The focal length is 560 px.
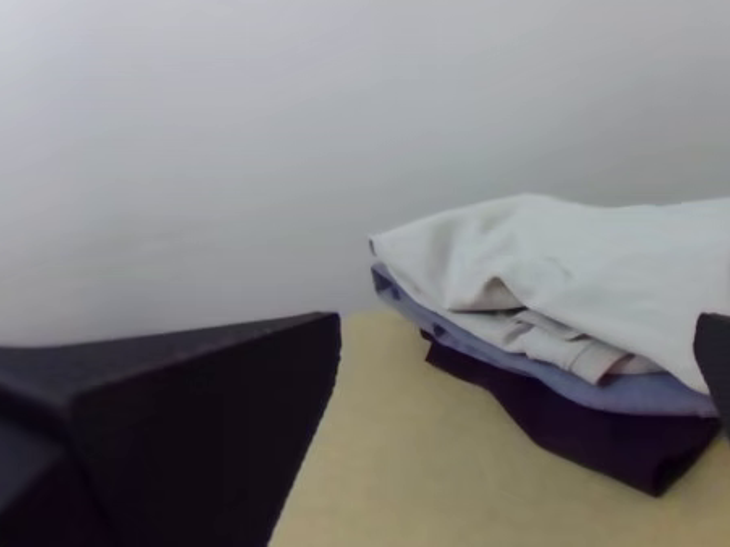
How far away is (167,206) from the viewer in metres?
0.68

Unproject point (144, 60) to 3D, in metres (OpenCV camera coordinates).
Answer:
(-0.289, -0.243, 0.621)

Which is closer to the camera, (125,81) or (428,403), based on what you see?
(428,403)

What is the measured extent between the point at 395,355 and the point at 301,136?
28.5 cm

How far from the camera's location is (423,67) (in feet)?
1.91

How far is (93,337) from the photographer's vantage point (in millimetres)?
750

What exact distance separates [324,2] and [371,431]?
1.493 ft

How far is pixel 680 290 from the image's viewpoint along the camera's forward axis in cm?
24.5

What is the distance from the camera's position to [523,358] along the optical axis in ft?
1.09

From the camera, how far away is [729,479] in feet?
0.73

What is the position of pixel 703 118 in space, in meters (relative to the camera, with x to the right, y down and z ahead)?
(0.397, -0.180, 0.553)

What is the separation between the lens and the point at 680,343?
0.23 meters

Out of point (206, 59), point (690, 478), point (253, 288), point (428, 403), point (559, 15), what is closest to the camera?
point (690, 478)

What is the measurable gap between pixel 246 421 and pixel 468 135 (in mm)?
563

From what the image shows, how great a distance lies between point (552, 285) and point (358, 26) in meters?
0.41

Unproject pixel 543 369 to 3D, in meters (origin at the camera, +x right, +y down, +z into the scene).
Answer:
(0.104, 0.060, 0.319)

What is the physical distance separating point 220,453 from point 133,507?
0.02 m

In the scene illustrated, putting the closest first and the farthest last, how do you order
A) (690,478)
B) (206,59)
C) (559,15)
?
(690,478) < (559,15) < (206,59)

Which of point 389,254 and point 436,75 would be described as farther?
point 436,75

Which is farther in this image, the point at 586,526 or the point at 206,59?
the point at 206,59

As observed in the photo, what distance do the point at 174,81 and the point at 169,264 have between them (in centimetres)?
22.6

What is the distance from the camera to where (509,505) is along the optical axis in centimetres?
26.9

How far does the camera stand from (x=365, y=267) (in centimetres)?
66.0
